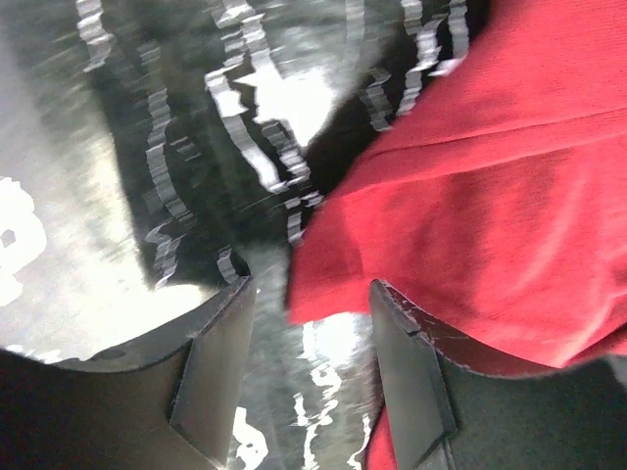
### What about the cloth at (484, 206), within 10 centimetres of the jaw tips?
Yes

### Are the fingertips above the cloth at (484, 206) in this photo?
No

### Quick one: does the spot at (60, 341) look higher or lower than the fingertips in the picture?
Lower

